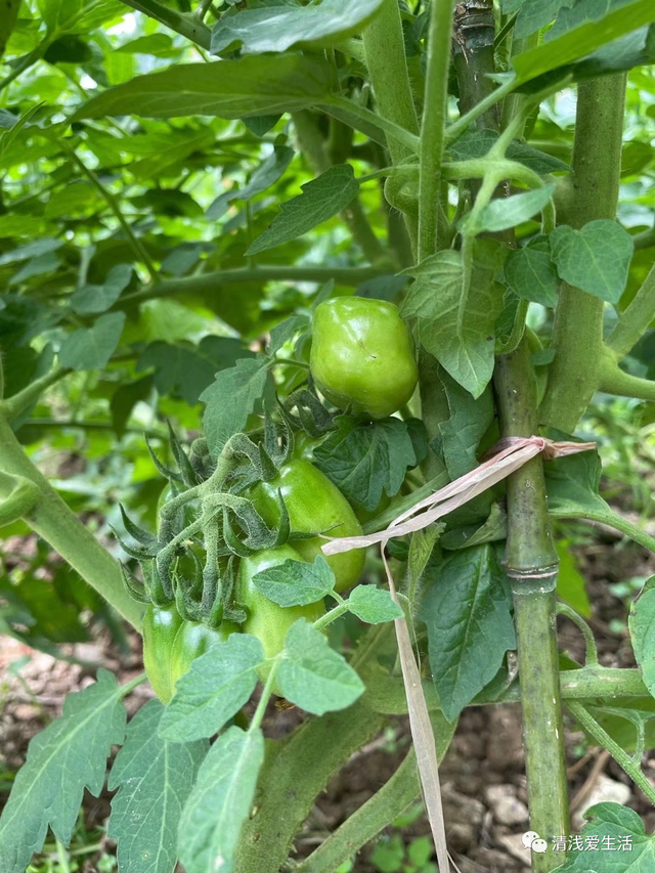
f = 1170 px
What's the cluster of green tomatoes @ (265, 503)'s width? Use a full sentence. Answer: The estimated width of the cluster of green tomatoes @ (265, 503) is 8.9 cm.
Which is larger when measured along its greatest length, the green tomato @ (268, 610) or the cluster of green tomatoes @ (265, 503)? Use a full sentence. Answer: For the green tomato @ (268, 610) versus the cluster of green tomatoes @ (265, 503), the larger object is the cluster of green tomatoes.
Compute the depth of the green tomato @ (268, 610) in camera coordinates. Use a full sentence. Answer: The range from the camera to the green tomato @ (268, 610) is 43.6 cm.
